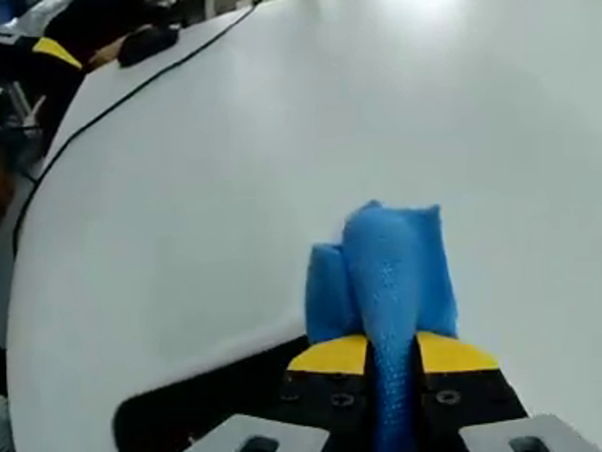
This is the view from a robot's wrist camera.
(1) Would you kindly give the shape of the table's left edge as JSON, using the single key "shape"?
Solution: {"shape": "curved"}
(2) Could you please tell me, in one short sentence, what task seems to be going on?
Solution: The gripper seems to be picking up or handling a blue cloth over a white table.
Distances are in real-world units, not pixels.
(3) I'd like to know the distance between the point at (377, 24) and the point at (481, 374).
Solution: Roughly 37.1 centimeters.
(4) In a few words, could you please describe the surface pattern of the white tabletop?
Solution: Plain and smooth, with soft reflections.
